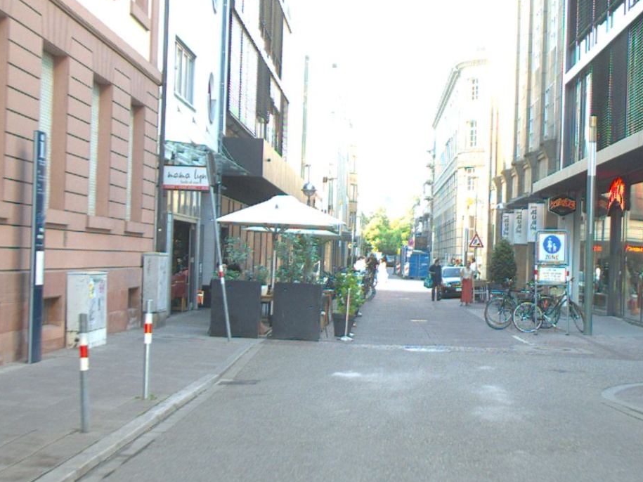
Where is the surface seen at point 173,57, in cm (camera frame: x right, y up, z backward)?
(-321, 381, -2487)

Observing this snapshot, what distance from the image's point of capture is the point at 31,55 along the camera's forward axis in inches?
584

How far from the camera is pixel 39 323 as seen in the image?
572 inches

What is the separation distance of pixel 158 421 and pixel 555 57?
123 feet

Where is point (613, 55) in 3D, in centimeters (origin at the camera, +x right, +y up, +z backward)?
(830, 500, -3199)

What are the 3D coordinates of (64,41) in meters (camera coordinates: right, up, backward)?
(-3.64, 2.68, -16.23)

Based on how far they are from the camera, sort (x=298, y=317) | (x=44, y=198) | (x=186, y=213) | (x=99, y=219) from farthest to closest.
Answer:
1. (x=186, y=213)
2. (x=298, y=317)
3. (x=99, y=219)
4. (x=44, y=198)

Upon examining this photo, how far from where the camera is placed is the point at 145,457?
903 cm

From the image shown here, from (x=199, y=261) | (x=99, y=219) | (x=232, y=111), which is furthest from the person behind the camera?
(x=232, y=111)

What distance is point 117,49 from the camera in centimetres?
1921

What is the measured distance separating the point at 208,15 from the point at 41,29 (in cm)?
1440

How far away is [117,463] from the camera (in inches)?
345

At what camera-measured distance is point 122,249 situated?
66.6 feet

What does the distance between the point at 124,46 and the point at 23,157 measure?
18.0ft

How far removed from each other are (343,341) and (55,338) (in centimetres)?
669

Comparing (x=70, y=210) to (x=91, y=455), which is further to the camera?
(x=70, y=210)

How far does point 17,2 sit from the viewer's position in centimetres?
1417

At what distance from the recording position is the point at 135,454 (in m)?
9.19

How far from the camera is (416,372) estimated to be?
1583cm

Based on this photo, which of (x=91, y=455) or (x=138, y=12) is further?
(x=138, y=12)

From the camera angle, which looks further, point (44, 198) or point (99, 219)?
point (99, 219)

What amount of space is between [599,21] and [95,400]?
26.3 meters

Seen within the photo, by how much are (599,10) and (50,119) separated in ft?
74.3
